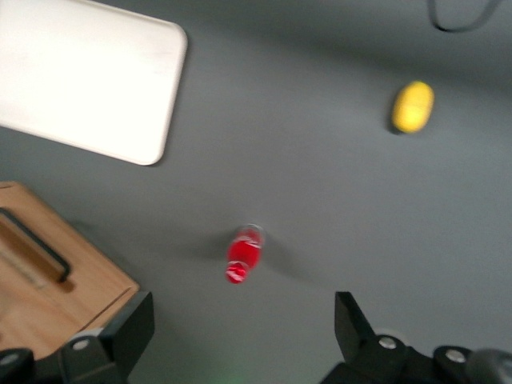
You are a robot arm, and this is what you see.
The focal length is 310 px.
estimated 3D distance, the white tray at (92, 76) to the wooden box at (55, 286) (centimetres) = 39.1
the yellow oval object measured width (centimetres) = 6.4
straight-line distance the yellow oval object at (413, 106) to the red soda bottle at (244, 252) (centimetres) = 37.9
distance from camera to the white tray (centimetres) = 59.2
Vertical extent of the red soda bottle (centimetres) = 19.3
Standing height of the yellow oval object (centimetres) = 4.8
